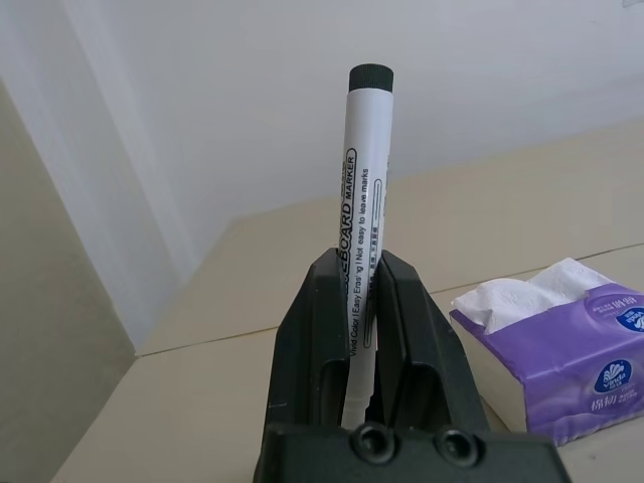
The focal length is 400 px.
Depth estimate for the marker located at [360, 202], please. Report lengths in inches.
4.4
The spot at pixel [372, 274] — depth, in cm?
11.6
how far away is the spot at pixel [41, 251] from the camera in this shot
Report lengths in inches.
33.2
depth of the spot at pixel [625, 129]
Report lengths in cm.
76.2
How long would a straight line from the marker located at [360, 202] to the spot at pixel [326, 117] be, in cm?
81.6
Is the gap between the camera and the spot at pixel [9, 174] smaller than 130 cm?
yes
